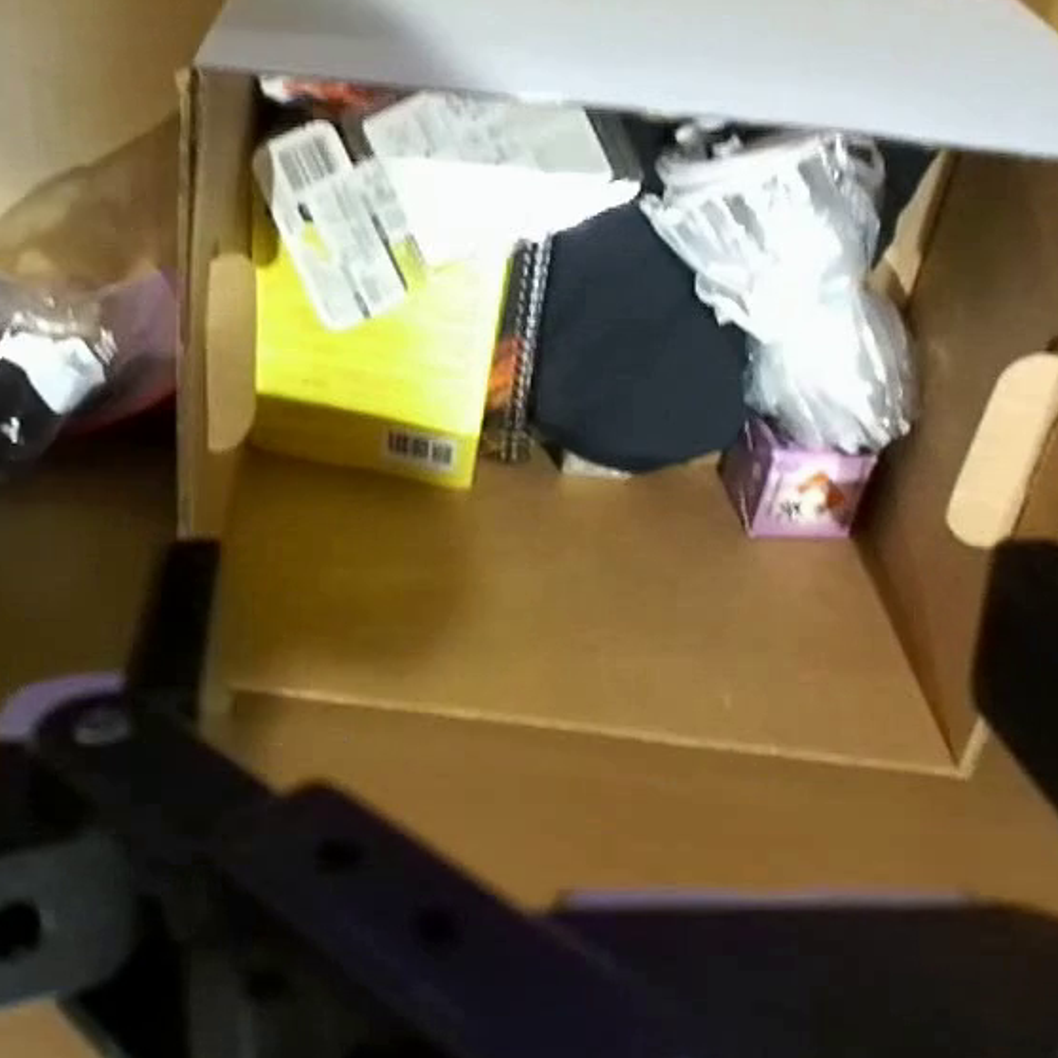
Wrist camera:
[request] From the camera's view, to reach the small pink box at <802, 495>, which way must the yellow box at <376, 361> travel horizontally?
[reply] right
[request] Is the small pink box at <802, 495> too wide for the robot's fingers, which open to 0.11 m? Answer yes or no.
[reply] no
